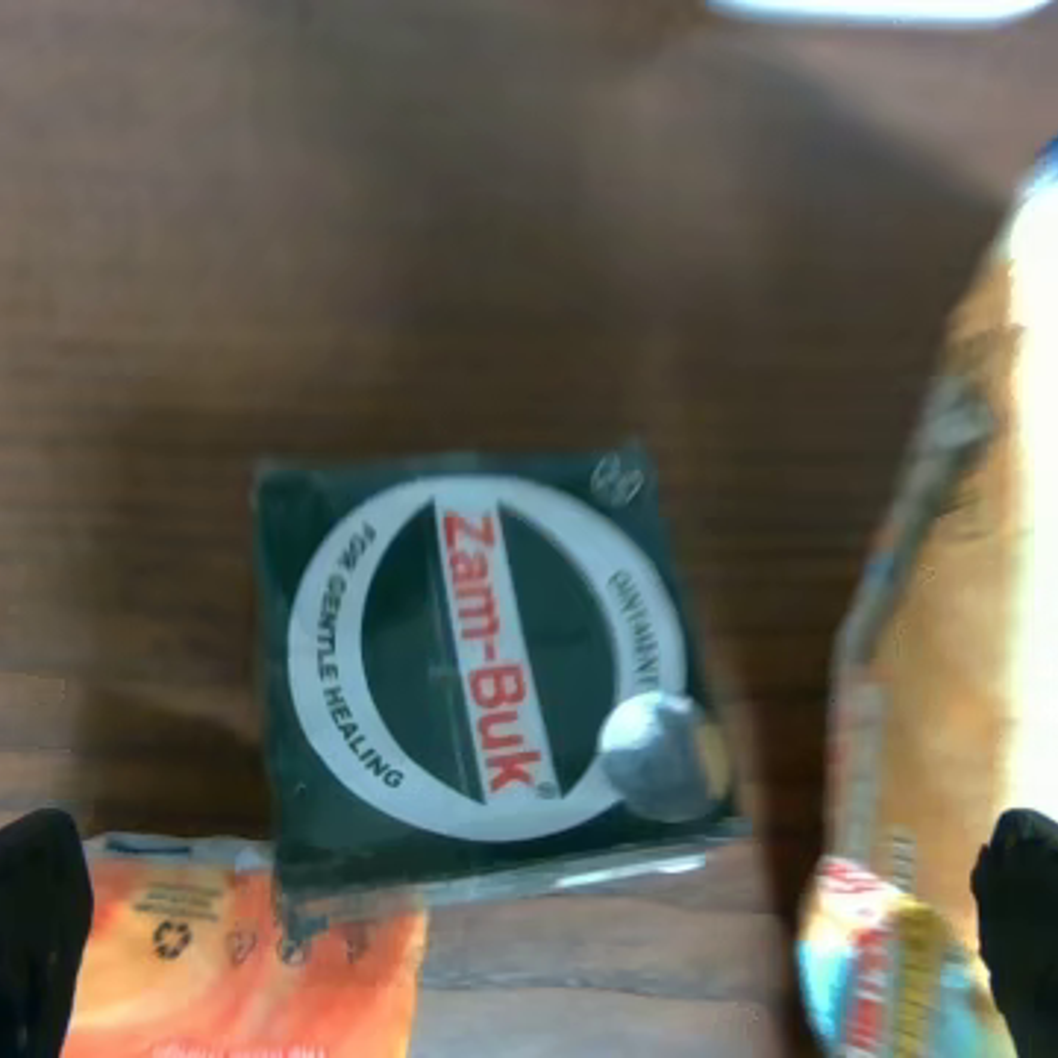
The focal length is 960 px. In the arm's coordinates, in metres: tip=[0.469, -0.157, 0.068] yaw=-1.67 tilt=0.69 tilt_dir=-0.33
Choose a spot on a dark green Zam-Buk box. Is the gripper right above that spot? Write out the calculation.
Dark green Zam-Buk box: at (495, 739)
Going straight down, the gripper lands at: (481, 842)
Offset right in the image ≈ 0.003 m
Offset up in the image ≈ 0.012 m
Image right, in the arm's axes = (cos(yaw), sin(yaw)) = (cos(-1.67), sin(-1.67)) = (-0.099, -0.995)
Image up, in the arm's axes = (-sin(yaw), cos(yaw)) = (0.995, -0.099)
Move = offset right * image right + offset up * image up = 0.003 * (-0.099, -0.995) + 0.012 * (0.995, -0.099) = (0.012, -0.004) m
New position = tip + move = (0.469, -0.157) + (0.012, -0.004) = (0.481, -0.161) m
Length of the move = sqrt(0.012^2 + (-0.004)^2) = 0.013 m
Lined up (within 0.02 m)? 0.013 < 0.02, so yes
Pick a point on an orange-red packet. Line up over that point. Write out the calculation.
Orange-red packet: at (201, 983)
Going straight down, the gripper lands at: (481, 842)
Offset right in the image ≈ -0.033 m
Offset up in the image ≈ -0.018 m
Image right, in the arm's axes = (cos(yaw), sin(yaw)) = (cos(-1.67), sin(-1.67)) = (-0.099, -0.995)
Image up, in the arm's axes = (-sin(yaw), cos(yaw)) = (0.995, -0.099)
Move = offset right * image right + offset up * image up = -0.033 * (-0.099, -0.995) + (-0.018) * (0.995, -0.099) = (-0.015, 0.035) m
New position = tip + move = (0.469, -0.157) + (-0.015, 0.035) = (0.454, -0.122) m
Length of the move = sqrt((-0.015)^2 + 0.035^2) = 0.038 m
Lined up before moving (within 0.02 m)? 0.038 >= 0.02, so no
